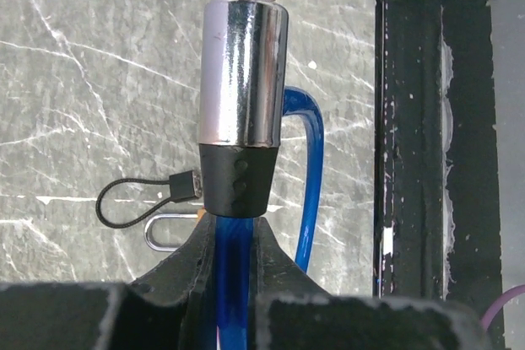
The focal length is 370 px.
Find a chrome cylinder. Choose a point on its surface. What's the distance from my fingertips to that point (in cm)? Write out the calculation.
Where the fingertips would meet: at (240, 223), depth ≈ 14.9 cm
Chrome cylinder: at (245, 26), depth ≈ 9.4 cm
Forward = object depth - fingertip depth = 9.4 - 14.9 = -5.5 cm
Right of the fingertips ≈ 0.3 cm
Down from the fingertips ≈ -5.7 cm
Distance = √(forward² + right² + down²) = √((-5.5)² + 0.3² + (-5.7)²) = 7.9 cm
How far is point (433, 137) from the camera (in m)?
0.402
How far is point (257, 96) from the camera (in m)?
0.098
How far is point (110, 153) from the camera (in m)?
0.472
